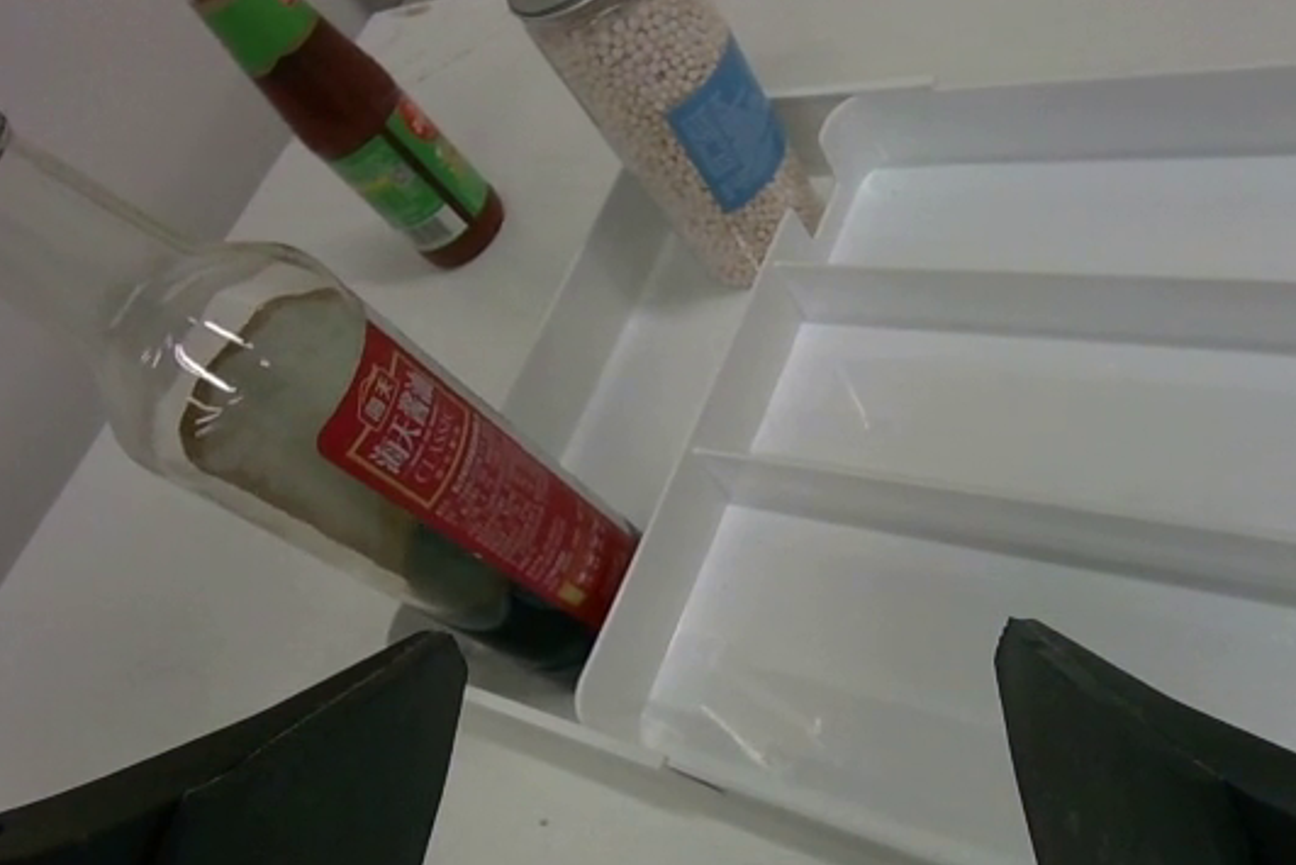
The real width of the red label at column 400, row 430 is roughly 3 centimeters.
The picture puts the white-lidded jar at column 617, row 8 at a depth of 30 centimeters.
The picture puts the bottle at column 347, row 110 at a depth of 43 centimeters.
